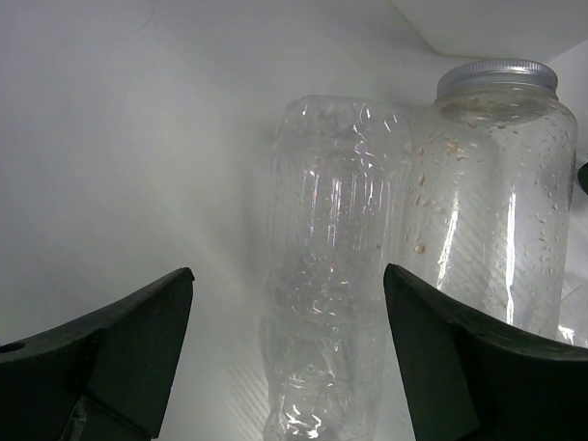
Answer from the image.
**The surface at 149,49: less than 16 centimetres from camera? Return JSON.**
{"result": false}

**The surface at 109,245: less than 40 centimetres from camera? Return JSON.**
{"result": true}

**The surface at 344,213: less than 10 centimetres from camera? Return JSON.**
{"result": false}

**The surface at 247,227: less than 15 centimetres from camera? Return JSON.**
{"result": false}

